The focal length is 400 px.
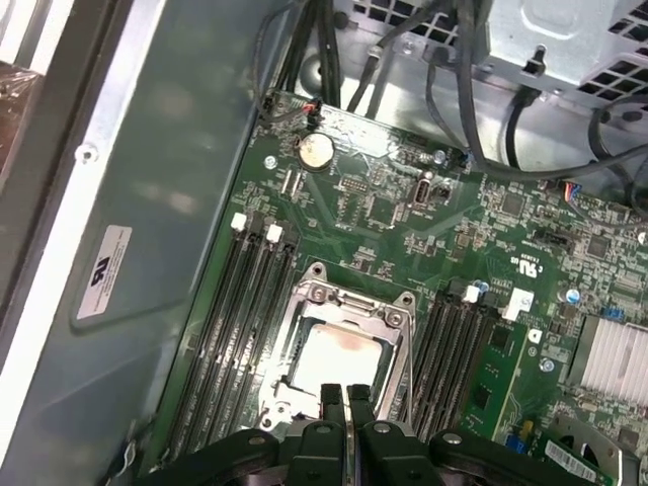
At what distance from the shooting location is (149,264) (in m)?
0.160

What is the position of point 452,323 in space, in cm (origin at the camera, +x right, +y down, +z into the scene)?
(7.6, 4.4, 23.4)

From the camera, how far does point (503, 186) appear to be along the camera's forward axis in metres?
0.242

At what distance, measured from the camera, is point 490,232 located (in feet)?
0.790

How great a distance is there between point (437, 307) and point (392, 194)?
0.071 meters

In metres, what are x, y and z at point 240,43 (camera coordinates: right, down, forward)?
(-0.036, -0.091, 0.178)

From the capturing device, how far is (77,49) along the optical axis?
0.088 meters

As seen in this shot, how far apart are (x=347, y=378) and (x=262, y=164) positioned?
0.438 feet

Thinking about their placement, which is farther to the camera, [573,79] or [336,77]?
[336,77]

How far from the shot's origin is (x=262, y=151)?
0.239 metres

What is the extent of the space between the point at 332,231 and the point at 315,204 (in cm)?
1.9

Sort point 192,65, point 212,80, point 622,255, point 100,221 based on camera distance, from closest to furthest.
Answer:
point 100,221, point 192,65, point 212,80, point 622,255

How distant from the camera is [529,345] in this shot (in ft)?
0.786

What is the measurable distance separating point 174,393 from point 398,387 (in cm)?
13.0

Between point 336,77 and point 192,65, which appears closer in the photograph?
point 192,65

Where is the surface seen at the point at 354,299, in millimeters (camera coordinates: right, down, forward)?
(19, 30, 231)

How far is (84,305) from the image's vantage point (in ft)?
0.397

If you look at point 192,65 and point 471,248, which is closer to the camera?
point 192,65

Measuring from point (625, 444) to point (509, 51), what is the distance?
0.238 m

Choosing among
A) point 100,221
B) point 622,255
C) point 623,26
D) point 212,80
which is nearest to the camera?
point 100,221

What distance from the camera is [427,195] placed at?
239 mm

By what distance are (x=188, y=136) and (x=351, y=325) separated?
0.134 meters

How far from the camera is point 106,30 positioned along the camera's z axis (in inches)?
3.50
